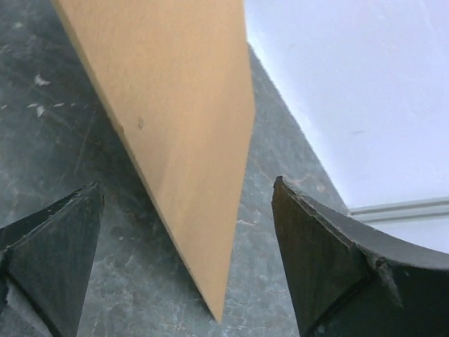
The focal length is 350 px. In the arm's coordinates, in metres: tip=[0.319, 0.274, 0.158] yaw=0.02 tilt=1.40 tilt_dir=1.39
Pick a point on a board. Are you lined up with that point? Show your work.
Board: at (181, 18)
Where the gripper would land if lowered vertically: (27, 231)
Offset right in the picture ≈ 0.003 m
Offset up in the picture ≈ 0.103 m
Picture right, in the arm's axes = (cos(yaw), sin(yaw)) = (cos(0.02), sin(0.02)) = (1.000, 0.020)
Picture up, in the arm's axes = (-sin(yaw), cos(yaw)) = (-0.020, 1.000)
Move = offset right * picture right + offset up * picture up = 0.003 * (1.000, 0.020) + 0.103 * (-0.020, 1.000) = (0.001, 0.103) m
New position = tip + move = (0.319, 0.274) + (0.001, 0.103) = (0.320, 0.377) m
Length of the move = sqrt(0.001^2 + 0.103^2) = 0.103 m
Lined up (within 0.02 m)? 0.103 >= 0.02, so no
